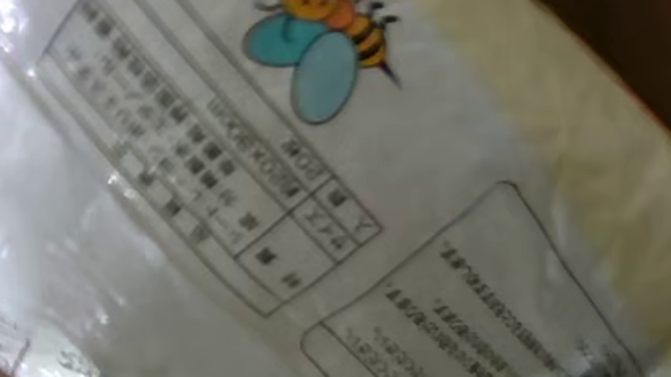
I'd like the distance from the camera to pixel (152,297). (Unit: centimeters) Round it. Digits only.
8
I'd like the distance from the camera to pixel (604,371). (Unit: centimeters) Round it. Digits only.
8
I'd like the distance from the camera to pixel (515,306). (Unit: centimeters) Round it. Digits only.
8
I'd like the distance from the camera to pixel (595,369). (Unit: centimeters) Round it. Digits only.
8
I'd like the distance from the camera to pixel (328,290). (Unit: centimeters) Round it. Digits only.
8
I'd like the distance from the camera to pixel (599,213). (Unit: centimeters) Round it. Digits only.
8
